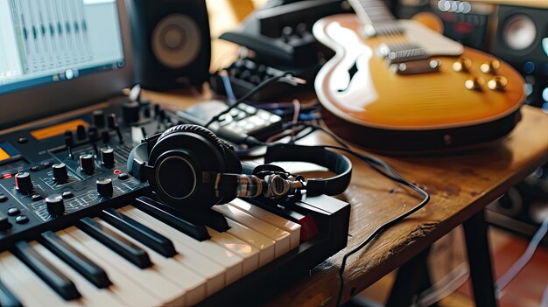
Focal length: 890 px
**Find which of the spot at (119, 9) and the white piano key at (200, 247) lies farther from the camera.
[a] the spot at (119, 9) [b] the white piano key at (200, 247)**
a

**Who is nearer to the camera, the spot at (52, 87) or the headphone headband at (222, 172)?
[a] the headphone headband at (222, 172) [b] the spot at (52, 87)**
a

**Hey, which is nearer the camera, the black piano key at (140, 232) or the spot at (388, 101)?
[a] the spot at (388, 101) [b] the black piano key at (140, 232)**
b

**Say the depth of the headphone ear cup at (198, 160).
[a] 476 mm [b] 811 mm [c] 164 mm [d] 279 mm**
b

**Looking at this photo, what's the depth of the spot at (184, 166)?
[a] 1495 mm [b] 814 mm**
b

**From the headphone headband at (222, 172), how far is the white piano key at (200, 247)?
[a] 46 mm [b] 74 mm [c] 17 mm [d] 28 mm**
b

